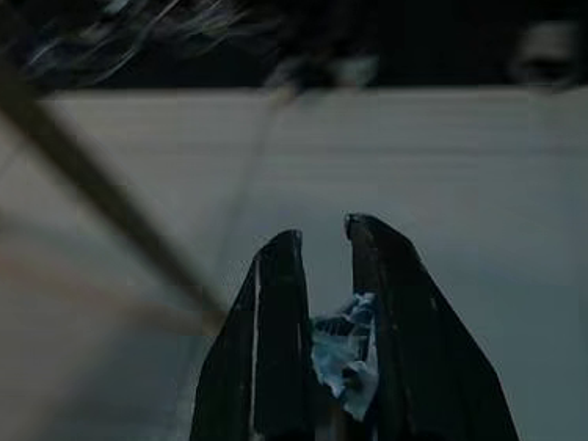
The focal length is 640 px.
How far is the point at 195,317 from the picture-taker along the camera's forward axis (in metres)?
1.01

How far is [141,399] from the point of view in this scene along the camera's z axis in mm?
946

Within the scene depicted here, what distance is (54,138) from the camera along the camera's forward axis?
66.5cm

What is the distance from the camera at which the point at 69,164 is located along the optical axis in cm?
69.2

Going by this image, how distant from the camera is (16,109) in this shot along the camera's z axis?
62.0cm

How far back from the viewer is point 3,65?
590mm

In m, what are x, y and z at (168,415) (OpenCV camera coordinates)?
(-0.177, 0.270, 0.929)

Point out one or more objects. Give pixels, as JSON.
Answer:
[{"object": "trash", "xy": [341, 358]}]

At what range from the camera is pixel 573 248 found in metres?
0.98

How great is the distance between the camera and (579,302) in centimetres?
93.3
